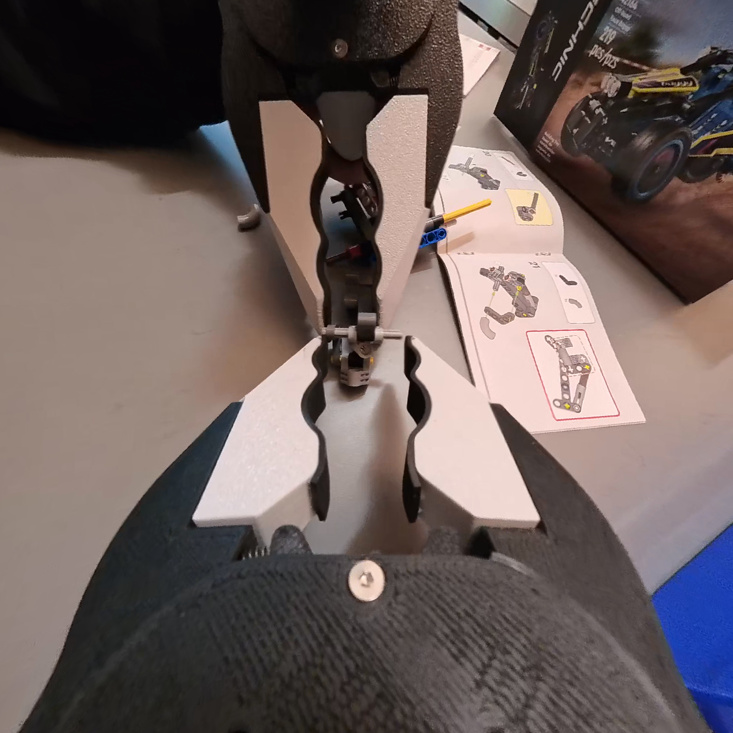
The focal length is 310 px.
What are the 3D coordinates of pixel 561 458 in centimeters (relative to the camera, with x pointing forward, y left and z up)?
(17.0, -10.8, -5.1)

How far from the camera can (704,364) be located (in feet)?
0.691

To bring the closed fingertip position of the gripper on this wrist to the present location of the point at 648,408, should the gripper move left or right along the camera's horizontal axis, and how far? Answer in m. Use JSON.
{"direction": "right", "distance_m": 0.174}

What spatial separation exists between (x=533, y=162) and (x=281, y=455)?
1.173ft

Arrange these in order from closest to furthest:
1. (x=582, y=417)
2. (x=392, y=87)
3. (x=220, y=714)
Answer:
1. (x=220, y=714)
2. (x=392, y=87)
3. (x=582, y=417)

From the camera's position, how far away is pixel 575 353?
200 millimetres

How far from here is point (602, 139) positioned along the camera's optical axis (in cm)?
23.8

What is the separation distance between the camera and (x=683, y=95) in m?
0.193

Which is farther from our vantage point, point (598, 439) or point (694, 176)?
point (694, 176)

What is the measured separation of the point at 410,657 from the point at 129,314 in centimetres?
20.7

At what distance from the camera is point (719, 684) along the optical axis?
3.51 inches

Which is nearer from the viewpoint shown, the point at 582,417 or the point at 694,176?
the point at 582,417

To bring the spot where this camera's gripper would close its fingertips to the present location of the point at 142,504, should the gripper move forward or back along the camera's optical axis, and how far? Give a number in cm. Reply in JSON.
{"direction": "back", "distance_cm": 8.8}

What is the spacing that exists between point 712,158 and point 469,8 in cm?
46.1

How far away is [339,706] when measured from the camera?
0.038 metres

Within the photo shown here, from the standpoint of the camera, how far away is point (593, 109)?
0.775ft

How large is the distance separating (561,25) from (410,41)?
232 millimetres

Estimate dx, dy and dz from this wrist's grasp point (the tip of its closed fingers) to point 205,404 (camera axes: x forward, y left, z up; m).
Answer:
(0.007, 0.084, -0.034)

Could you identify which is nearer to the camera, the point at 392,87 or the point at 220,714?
the point at 220,714

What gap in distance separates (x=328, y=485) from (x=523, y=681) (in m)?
0.116

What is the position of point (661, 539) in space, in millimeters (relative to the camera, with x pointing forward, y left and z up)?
(157, -151, -89)

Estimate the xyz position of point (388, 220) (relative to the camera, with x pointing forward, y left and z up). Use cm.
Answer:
(13.5, -1.0, 6.4)

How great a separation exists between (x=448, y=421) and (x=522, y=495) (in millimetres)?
26

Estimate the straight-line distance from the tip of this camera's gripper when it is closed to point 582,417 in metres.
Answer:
0.138

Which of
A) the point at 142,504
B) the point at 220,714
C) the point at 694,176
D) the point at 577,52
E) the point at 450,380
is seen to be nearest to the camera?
the point at 220,714

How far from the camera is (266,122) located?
0.126m

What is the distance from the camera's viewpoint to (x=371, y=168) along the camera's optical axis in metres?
0.130
